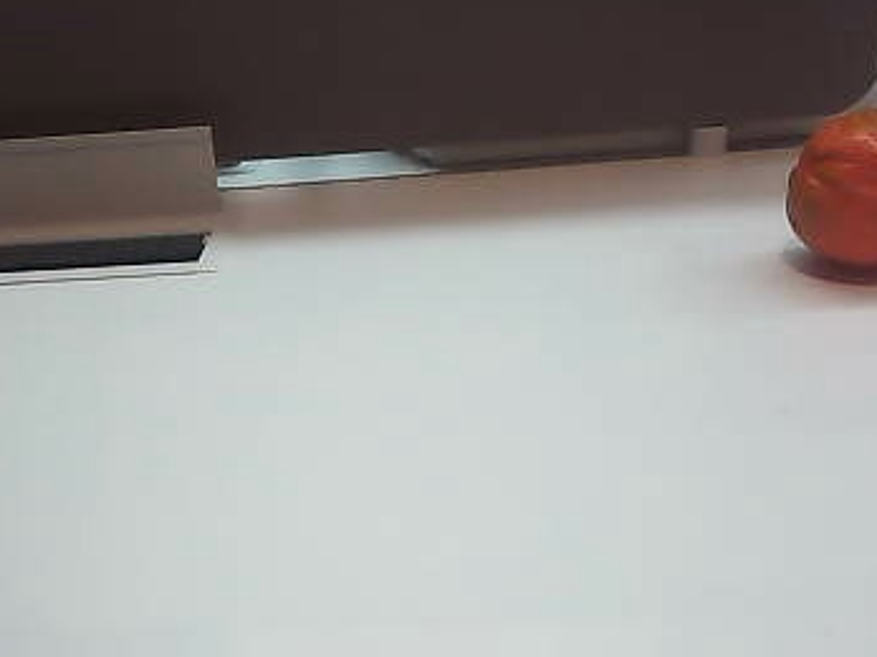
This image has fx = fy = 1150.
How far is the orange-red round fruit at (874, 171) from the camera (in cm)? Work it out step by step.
Physical span ≈ 7.4 cm
Endpoints: (874, 109), (874, 266)
Span in pixels = 266 - 109 = 157 px
Depth = focal length × physical span / span in pixels = 1150 × 7.4 / 157 = 54.2 cm
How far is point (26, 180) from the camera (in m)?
0.741
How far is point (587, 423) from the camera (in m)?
0.470
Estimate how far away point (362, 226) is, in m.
0.705
